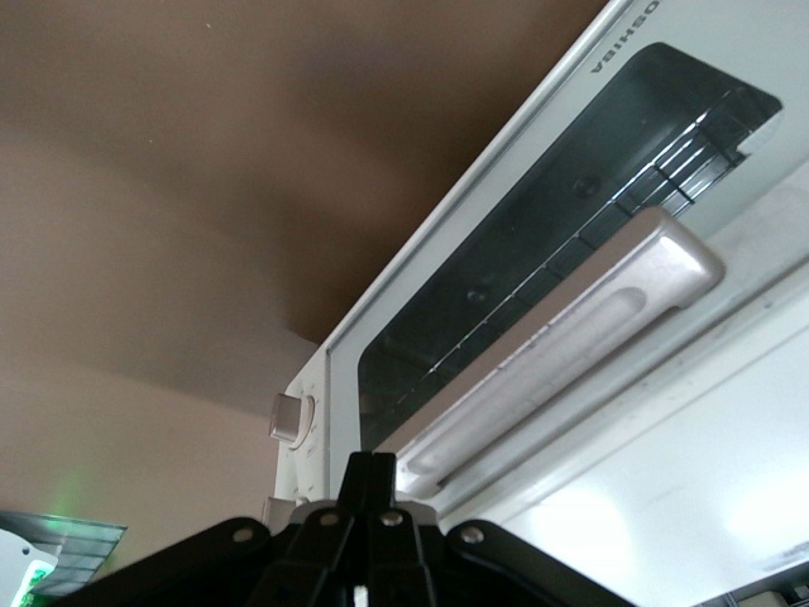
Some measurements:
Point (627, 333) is 18.9 centimeters above the table.
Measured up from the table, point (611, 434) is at 20.4 centimeters.
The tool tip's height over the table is 19.7 centimeters.
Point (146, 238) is 0.0 centimeters above the table.
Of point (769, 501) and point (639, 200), point (769, 501) is higher.
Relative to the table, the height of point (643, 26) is 5.5 centimeters.
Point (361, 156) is 0.0 centimeters above the table.
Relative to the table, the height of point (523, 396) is 18.8 centimeters.
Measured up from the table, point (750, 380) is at 20.6 centimeters.
